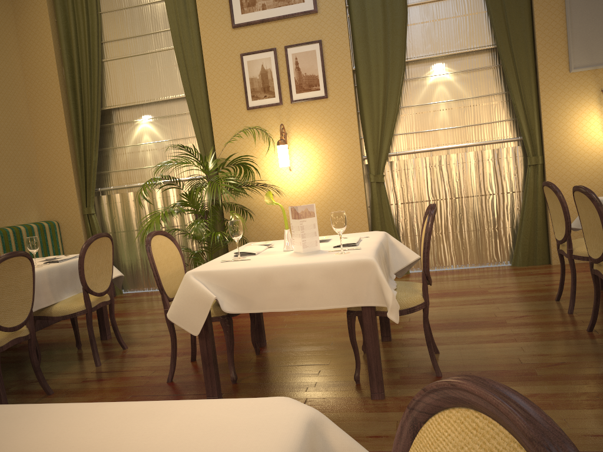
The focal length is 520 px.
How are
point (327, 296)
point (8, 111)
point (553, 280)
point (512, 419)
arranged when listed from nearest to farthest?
point (512, 419) → point (327, 296) → point (553, 280) → point (8, 111)

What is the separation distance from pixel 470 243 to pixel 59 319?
4.10m

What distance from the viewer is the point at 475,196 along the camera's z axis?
5640mm

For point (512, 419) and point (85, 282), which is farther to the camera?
point (85, 282)

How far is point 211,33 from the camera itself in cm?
585

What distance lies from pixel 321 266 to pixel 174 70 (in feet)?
14.2

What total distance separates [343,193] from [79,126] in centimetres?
332

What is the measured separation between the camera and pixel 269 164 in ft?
19.3

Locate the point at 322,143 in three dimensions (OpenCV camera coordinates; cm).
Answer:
(23, -90, 573)

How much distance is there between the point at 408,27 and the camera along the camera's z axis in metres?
5.53

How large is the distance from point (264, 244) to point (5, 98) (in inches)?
174

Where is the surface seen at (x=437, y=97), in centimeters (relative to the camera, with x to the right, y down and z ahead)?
(147, -139, 565)

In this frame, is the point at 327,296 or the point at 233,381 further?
the point at 233,381

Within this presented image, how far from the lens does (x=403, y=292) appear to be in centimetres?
295

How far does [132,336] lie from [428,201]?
335cm

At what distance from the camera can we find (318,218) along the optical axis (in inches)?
230

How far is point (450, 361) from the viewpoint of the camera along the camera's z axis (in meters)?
3.12

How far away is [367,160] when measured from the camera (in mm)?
5886

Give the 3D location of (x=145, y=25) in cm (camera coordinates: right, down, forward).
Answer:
(-183, -237, 614)

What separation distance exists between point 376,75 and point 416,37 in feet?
1.86

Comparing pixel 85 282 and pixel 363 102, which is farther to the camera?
pixel 363 102

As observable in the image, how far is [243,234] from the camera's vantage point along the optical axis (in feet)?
19.8

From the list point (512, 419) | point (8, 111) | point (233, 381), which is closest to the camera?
point (512, 419)
